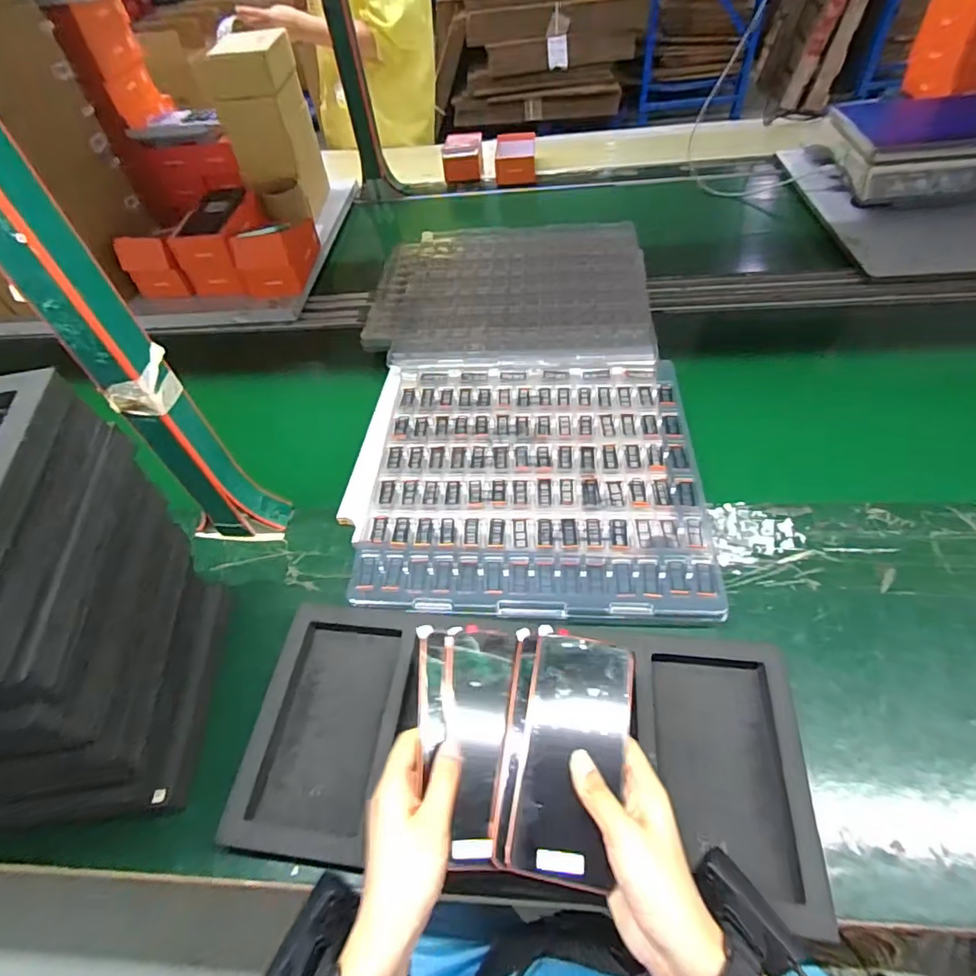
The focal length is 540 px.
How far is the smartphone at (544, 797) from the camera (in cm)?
41.3
